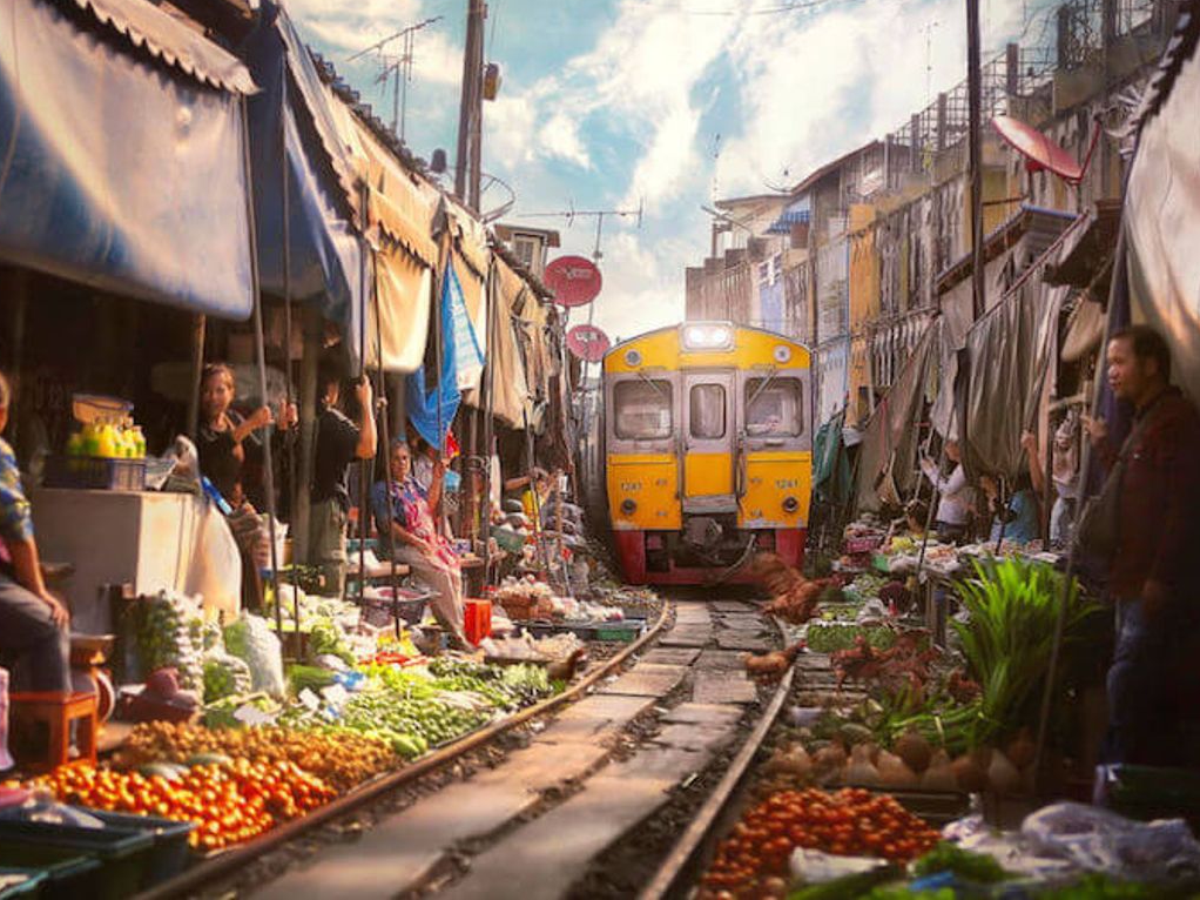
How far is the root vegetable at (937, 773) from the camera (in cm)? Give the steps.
Edges: (940, 749), (940, 791)
True size ≈ 19.1 cm
Size in pixels = 791 - 749 = 42 px
Focal length ≈ 1320 px
Depth = focal length · true size / size in pixels = 1320 · 19.1 / 42 = 600.3 cm
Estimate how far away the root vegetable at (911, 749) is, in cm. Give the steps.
Edges: (899, 736), (928, 767)
True size ≈ 19.5 cm
Size in pixels = √((928 - 899)² + (767 - 736)²) = 42 px
Depth = focal length · true size / size in pixels = 1320 · 19.5 / 42 = 612.9 cm
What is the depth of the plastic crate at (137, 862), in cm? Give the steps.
Edges: (105, 896), (193, 827)
True size ≈ 35.5 cm
Size in pixels = √((193 - 105)² + (896 - 827)²) = 112 px
Depth = focal length · true size / size in pixels = 1320 · 35.5 / 112 = 418.4 cm
